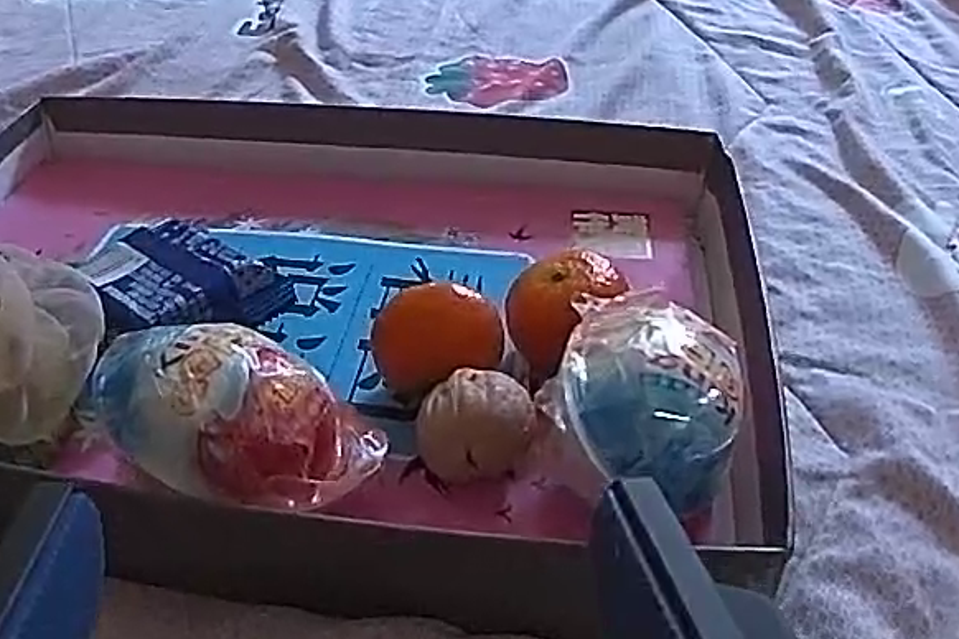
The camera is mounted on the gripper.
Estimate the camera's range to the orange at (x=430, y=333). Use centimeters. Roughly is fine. roughly 29 centimeters
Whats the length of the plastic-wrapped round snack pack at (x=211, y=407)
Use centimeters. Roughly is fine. roughly 8 centimeters
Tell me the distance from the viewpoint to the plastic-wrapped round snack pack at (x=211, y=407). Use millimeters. roughly 239 millimeters
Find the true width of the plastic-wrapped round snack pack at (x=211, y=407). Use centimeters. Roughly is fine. roughly 4 centimeters
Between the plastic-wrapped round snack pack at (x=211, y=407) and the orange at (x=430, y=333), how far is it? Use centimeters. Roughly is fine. roughly 8 centimeters
